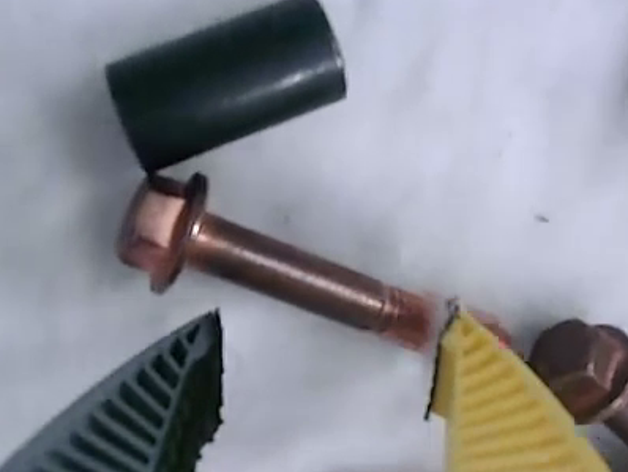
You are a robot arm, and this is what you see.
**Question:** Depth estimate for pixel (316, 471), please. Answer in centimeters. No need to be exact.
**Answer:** 14

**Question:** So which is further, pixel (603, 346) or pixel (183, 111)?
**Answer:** pixel (603, 346)

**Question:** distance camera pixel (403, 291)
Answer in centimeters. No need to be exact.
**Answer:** 14

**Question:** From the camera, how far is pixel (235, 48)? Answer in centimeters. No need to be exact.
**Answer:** 11

